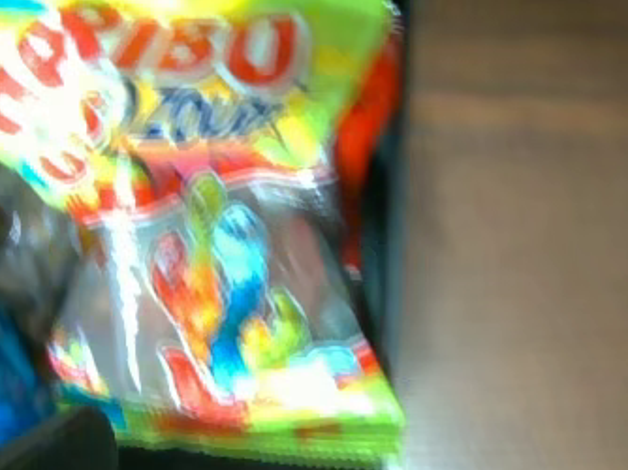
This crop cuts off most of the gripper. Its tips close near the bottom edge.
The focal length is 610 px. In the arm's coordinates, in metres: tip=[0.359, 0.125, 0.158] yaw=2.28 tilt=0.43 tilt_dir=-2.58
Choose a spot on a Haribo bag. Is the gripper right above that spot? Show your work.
Haribo bag: at (143, 62)
Spot straight below the gripper: (384, 347)
Offset right in the image ≈ -0.066 m
Offset up in the image ≈ 0.079 m
Image right, in the arm's axes = (cos(yaw), sin(yaw)) = (cos(2.28), sin(2.28)) = (-0.651, 0.759)
Image up, in the arm's axes = (-sin(yaw), cos(yaw)) = (-0.759, -0.651)
Move = offset right × image right + offset up × image up = -0.066 × (-0.651, 0.759) + 0.079 × (-0.759, -0.651) = (-0.017, -0.102) m
Target = tip + move = (0.359, 0.125) + (-0.017, -0.102) = (0.342, 0.023) m
Distance to move = √((-0.017)² + (-0.102)²) = 0.103 m
Lined up (within 0.02 m)? 0.103 ≥ 0.02, so no
